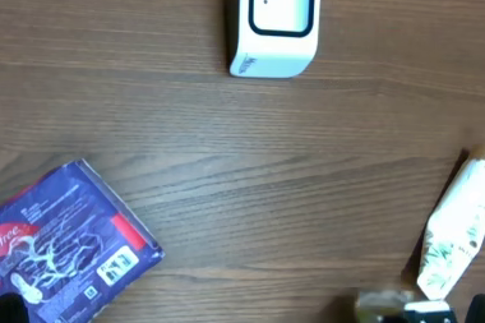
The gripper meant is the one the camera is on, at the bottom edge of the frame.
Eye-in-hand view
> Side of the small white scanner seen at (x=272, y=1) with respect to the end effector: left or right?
right
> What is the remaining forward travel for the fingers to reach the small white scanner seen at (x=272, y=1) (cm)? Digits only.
38.3
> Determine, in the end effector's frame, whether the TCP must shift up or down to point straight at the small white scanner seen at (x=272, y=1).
up
